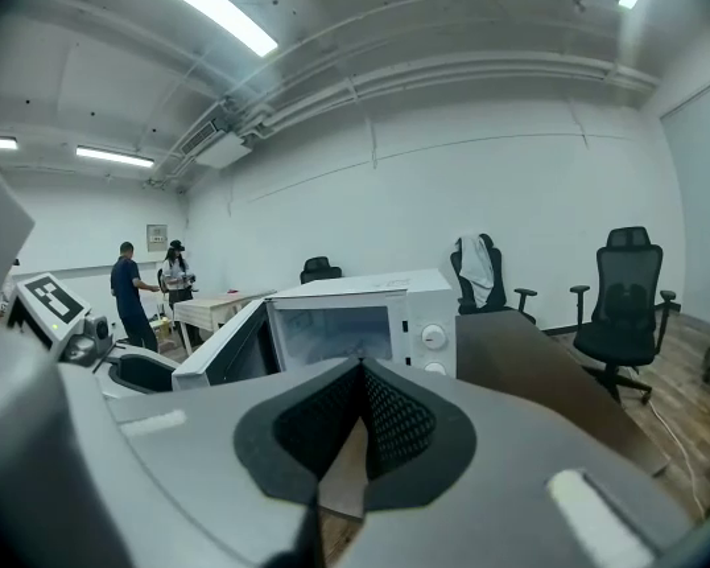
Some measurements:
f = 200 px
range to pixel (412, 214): 191 cm.
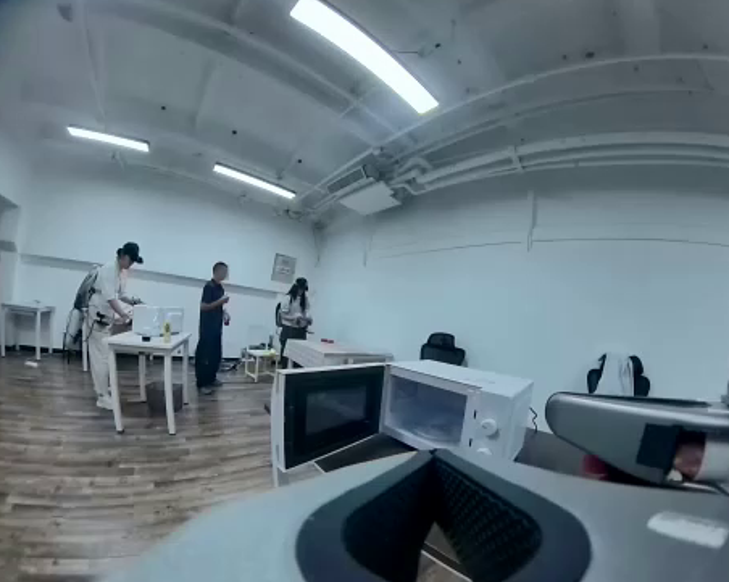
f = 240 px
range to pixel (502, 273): 217 cm.
